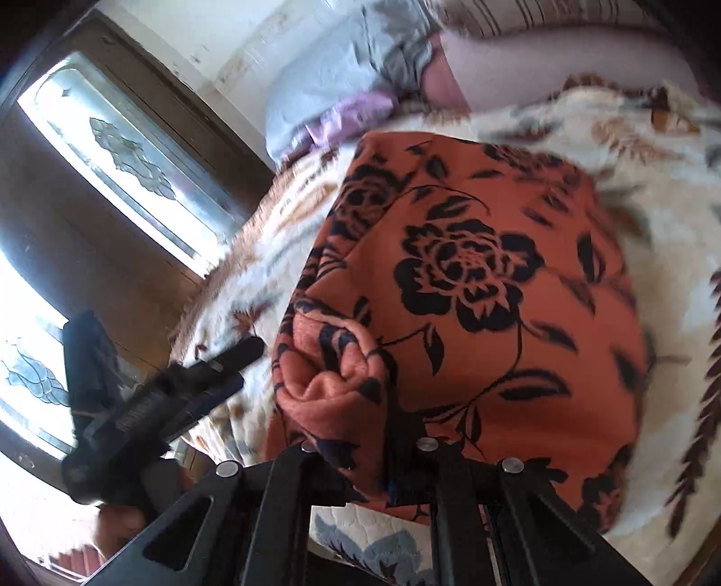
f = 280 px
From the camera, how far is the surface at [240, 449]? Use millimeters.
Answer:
240 millimeters
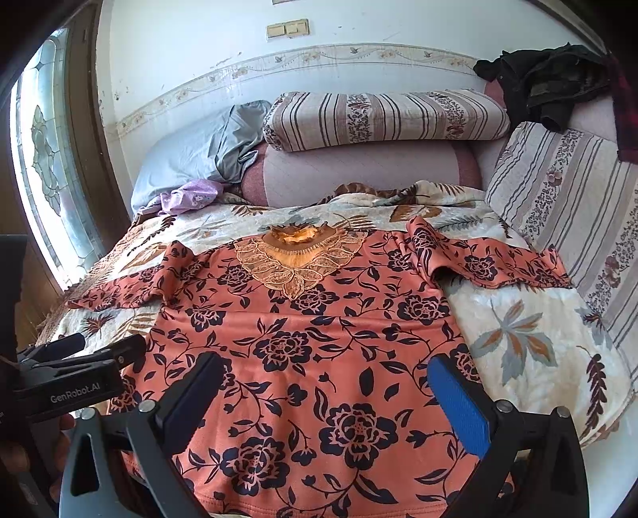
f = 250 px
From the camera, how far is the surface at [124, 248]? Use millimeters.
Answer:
629 millimeters
